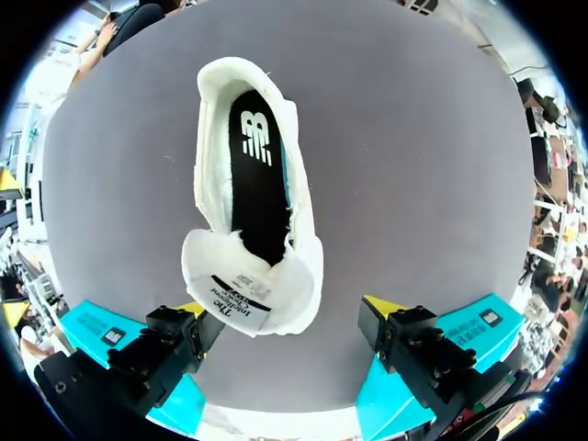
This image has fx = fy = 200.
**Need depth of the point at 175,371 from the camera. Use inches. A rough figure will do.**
2 in.

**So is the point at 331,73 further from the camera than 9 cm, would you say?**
Yes.

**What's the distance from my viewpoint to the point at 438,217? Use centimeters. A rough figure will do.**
23 cm.

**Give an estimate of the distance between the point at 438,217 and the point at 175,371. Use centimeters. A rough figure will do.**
32 cm.

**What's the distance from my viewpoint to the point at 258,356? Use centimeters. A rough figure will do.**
28 cm.

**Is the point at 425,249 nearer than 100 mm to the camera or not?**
No.

